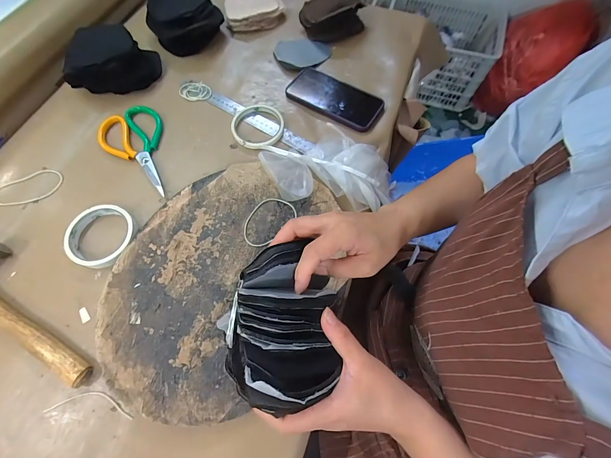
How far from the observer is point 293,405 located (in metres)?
0.210

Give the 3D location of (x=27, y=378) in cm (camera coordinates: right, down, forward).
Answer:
(-32.7, 17.7, 33.8)

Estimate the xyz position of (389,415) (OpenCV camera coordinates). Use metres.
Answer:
(0.070, 0.155, 0.238)

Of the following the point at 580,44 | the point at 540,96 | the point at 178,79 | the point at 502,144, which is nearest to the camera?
the point at 540,96

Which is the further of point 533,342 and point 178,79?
point 178,79

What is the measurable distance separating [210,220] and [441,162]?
3.452 feet

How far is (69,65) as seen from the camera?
1.467ft

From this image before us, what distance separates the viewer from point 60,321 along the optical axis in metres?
0.362

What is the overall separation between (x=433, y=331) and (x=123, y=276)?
1.235 ft

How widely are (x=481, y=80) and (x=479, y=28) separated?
26.1 centimetres

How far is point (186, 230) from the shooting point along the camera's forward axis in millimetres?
400

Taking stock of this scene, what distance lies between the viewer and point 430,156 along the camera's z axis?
1135 millimetres

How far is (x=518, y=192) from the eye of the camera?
0.245 m

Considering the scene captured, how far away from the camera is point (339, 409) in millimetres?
233

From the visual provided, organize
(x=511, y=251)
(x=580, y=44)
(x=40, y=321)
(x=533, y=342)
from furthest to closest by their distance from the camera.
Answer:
(x=580, y=44) > (x=40, y=321) > (x=511, y=251) > (x=533, y=342)

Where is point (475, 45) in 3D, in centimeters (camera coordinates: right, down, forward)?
(75.7, -81.5, 127.6)

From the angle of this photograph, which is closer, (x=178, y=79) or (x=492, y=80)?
(x=178, y=79)

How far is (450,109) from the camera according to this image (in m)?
1.336

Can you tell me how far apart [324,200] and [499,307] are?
0.254 meters

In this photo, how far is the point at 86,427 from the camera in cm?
32.1

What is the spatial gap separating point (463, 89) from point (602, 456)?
4.572 feet

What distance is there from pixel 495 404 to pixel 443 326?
7.1 cm

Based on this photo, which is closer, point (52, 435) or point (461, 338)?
point (461, 338)
